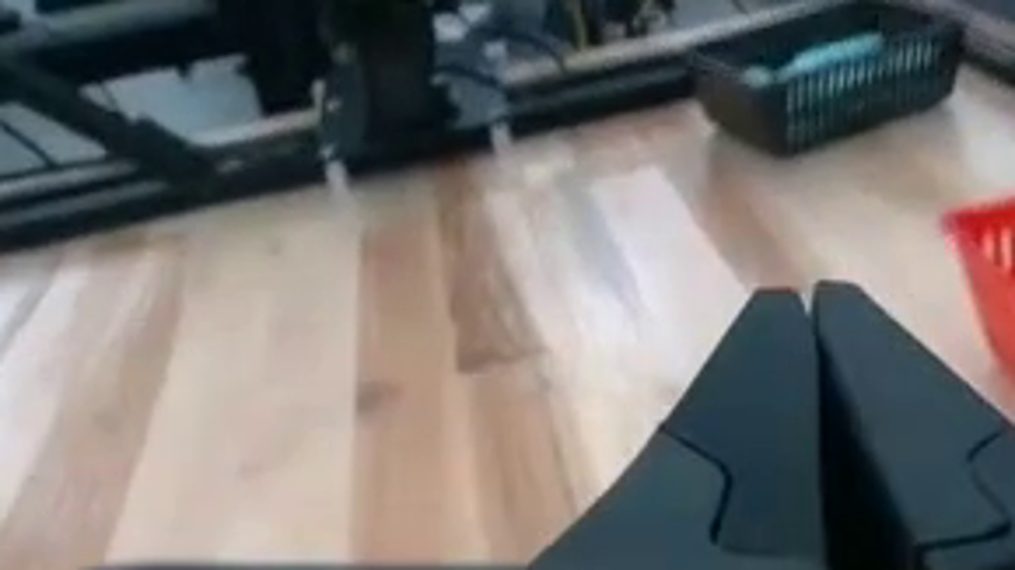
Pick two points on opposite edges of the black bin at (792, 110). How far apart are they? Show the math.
Physical size ≈ 16.6 cm
Opposite edges: (707, 113), (960, 29)
Size in the image = √((960 − 707)² + (113 − 29)²) = 267 px
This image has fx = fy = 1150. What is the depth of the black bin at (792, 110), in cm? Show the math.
Distance = focal length × physical size ÷ size in the image = 1150 × 16.6 ÷ 267 = 71.5 cm
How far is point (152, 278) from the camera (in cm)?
65.2
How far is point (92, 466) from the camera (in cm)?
47.6
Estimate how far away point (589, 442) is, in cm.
44.0
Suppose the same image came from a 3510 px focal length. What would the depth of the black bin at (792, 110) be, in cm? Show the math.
Distance = focal length × physical size ÷ size in the image = 3510 × 16.6 ÷ 267 = 218.2 cm
